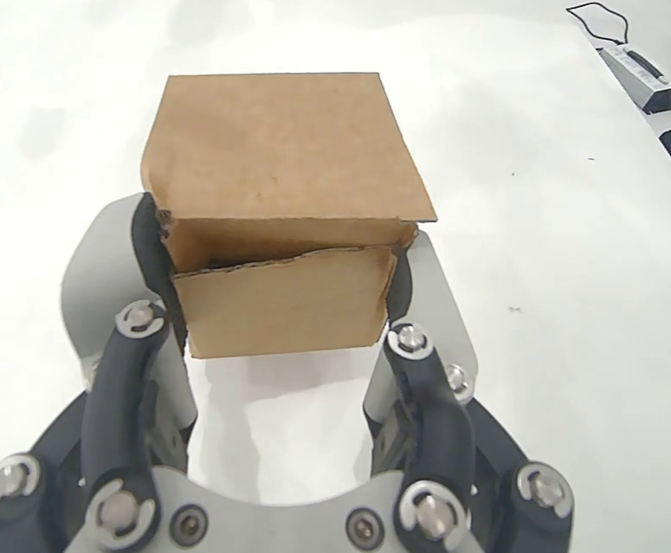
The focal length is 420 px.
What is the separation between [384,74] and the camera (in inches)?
12.51

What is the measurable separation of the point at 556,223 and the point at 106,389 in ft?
0.817

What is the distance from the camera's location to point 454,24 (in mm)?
353

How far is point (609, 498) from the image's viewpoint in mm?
182

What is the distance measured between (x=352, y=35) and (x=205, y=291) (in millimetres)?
317

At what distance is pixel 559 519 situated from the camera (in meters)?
0.075

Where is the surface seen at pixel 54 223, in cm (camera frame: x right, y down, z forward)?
(-18.0, -3.3, 24.1)

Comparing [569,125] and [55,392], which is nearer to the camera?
[55,392]

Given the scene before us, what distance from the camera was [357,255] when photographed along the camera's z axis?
11.7 centimetres

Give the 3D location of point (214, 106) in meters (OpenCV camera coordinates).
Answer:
(-0.040, -0.056, 0.129)

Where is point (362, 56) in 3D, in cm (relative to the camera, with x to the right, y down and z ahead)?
(2.3, -17.9, 32.8)

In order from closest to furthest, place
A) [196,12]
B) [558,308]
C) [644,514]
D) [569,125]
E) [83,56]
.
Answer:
[644,514] → [558,308] → [569,125] → [83,56] → [196,12]

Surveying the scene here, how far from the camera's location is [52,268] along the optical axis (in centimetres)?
22.6

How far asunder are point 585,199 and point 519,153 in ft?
0.157

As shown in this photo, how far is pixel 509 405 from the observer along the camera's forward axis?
0.200 meters

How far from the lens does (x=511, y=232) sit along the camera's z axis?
0.809 feet

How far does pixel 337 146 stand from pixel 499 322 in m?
0.139

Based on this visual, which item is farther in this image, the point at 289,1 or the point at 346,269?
the point at 289,1

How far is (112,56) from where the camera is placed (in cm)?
32.6

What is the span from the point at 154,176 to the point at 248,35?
303 millimetres

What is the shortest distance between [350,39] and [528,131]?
0.166 meters

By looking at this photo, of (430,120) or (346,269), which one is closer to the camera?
(346,269)

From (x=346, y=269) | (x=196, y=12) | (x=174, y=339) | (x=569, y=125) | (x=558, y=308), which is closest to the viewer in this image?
(x=174, y=339)
